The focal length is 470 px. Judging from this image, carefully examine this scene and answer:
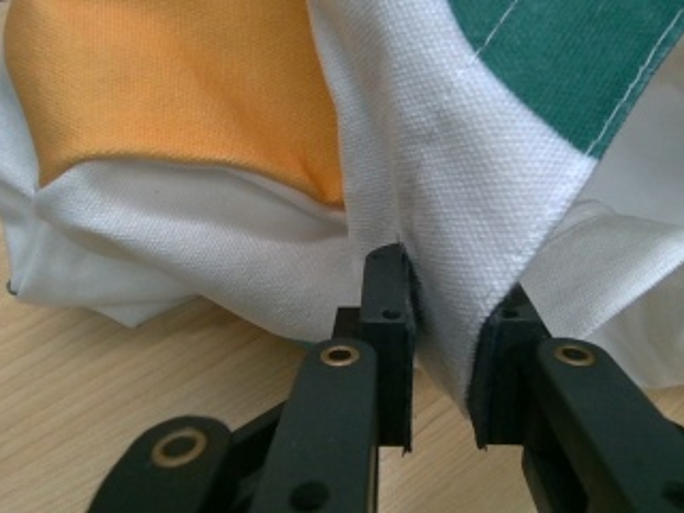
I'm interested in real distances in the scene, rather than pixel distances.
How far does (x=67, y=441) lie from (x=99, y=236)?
118 millimetres

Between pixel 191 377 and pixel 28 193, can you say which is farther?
pixel 191 377

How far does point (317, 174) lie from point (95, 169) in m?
0.048

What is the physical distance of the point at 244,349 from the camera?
0.201 m

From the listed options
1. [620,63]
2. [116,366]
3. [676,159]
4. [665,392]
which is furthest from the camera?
[676,159]

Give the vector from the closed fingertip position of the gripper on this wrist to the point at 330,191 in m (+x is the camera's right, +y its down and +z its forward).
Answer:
(-0.023, -0.024, 0.006)

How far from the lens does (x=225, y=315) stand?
21.2 cm

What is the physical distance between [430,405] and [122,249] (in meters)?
0.123

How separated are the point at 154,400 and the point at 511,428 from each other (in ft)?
0.503

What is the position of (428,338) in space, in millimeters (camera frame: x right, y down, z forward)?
(18, 16, 92)

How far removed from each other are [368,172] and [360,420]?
5.1 centimetres

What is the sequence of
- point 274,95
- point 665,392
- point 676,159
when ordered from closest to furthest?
point 274,95, point 665,392, point 676,159

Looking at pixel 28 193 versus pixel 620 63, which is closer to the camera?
pixel 620 63

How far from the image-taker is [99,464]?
0.176 metres

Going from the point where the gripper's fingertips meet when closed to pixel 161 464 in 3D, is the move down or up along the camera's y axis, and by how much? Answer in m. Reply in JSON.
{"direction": "down", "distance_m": 0.017}

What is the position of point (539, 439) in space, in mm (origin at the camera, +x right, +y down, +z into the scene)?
(31, 29, 70)

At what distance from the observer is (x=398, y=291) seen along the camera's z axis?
81 mm

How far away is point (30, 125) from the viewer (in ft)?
0.336

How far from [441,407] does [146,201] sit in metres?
0.129

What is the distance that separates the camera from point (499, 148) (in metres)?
0.065

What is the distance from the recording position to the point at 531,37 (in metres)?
0.062

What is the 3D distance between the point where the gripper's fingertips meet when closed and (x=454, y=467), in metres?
0.089

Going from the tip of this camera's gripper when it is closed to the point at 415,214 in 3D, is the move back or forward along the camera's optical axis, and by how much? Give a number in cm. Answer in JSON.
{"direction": "back", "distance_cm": 3.2}

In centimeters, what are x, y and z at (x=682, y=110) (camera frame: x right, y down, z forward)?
(19.8, -8.5, 25.0)

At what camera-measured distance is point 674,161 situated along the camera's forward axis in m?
0.240

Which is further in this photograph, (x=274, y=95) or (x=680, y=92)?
(x=680, y=92)

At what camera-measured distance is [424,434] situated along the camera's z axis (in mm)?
173
